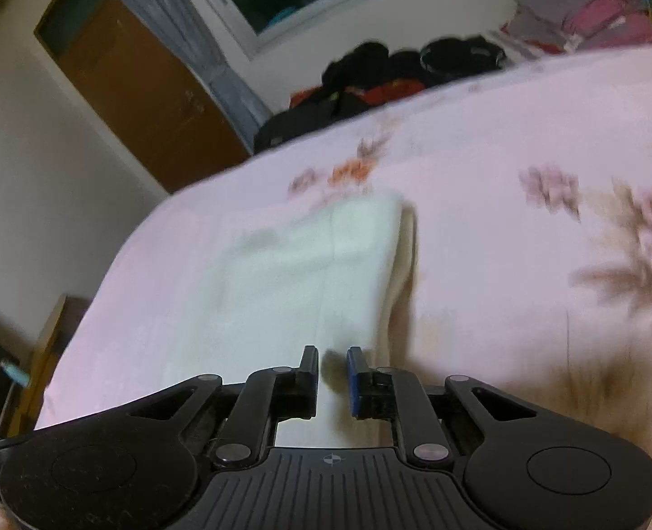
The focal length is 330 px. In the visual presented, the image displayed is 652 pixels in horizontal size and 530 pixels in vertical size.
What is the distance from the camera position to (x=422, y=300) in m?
0.21

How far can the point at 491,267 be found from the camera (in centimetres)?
19.5

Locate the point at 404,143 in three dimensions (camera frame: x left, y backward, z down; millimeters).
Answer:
(-86, -344, -133)

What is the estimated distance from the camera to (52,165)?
163.1 cm

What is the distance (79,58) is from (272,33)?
4.830 feet

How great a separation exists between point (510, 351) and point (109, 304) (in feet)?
1.83

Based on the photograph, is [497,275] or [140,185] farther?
[140,185]

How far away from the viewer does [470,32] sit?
4.357ft

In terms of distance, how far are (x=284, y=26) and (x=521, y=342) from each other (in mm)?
1946

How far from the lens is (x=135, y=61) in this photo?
1.59m

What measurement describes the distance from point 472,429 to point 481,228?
18.5cm

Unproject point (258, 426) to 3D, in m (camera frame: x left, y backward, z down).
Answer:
(0.014, -0.064, 0.034)

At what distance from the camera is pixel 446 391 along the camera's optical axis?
0.271 feet

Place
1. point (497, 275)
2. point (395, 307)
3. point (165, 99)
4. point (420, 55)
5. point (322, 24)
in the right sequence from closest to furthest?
point (497, 275)
point (395, 307)
point (420, 55)
point (322, 24)
point (165, 99)

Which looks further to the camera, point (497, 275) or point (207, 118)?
point (207, 118)

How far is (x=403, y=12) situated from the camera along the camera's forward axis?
1.34 m

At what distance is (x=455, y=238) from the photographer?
0.23 m

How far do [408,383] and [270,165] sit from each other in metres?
0.47

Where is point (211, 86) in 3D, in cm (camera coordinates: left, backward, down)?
(65.6, -163.6, -102.6)

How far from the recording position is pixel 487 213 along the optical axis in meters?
0.22

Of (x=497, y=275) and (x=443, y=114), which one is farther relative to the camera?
(x=443, y=114)

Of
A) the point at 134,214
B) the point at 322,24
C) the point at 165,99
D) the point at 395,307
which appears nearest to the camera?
the point at 395,307

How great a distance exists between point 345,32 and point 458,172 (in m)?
1.68
